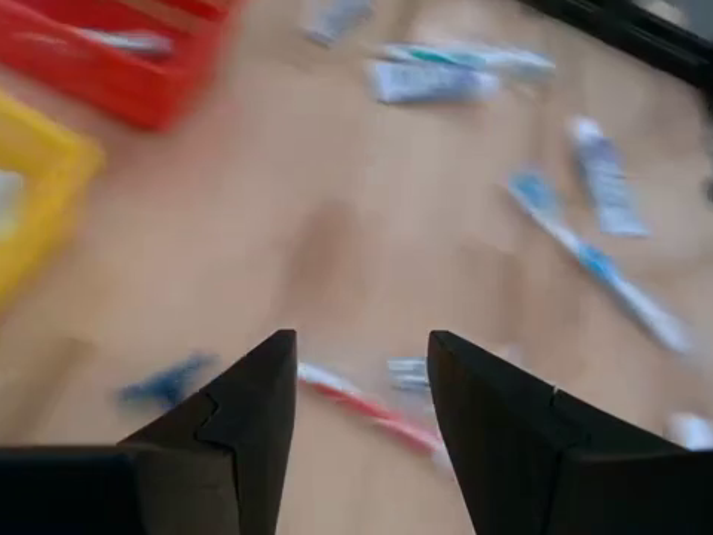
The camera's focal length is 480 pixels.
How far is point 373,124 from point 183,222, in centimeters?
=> 16.2 cm
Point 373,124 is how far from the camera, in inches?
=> 13.8 in
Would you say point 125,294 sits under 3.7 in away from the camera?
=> no
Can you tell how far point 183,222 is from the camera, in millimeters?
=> 258 mm
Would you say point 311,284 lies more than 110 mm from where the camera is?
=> yes
